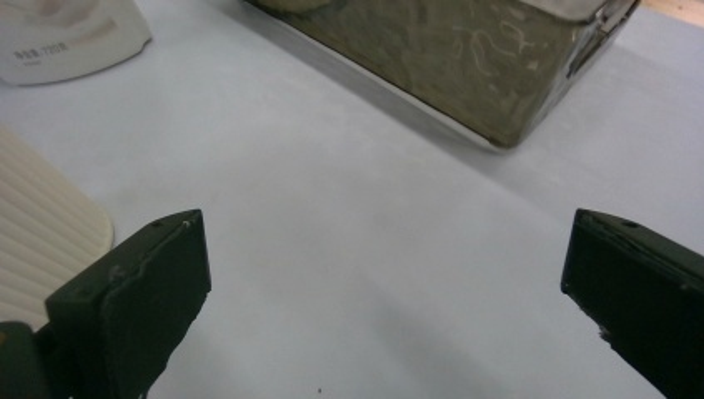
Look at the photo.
Distance of the cream bottle at [40, 225] from the lens, in cm? Round it.
14
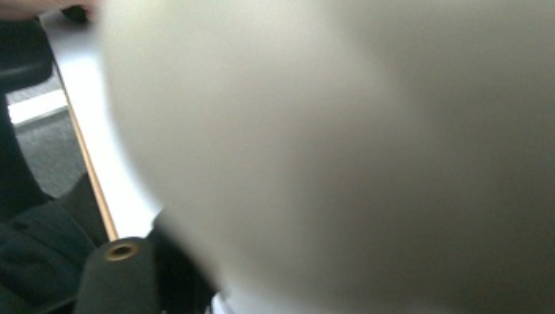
Distance of pixel [51, 139] from the lens, in cm? Round it.
112
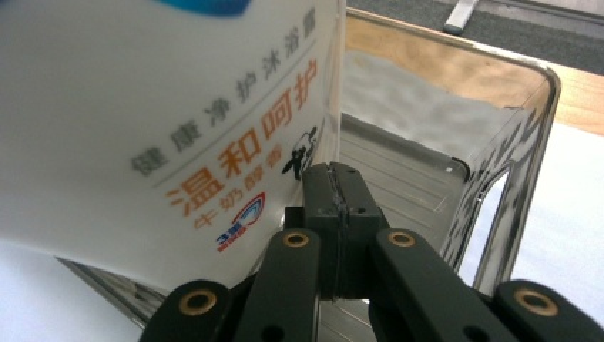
Distance of pixel [573, 244] from the lens, in cm? Round it.
16
